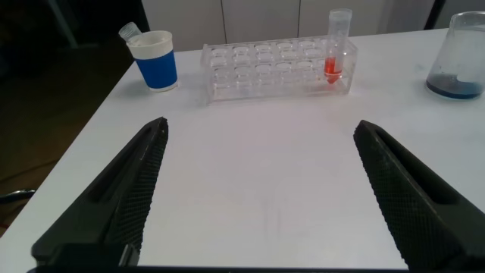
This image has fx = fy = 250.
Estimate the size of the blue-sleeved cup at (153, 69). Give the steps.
True size ≈ 11.0 cm
Edges: (148, 31), (156, 91)
Size in pixels = √((156 − 148)² + (91 − 31)²) = 61 px
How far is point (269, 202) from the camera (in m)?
0.26
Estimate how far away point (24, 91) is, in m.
2.27
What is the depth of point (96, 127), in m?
0.40
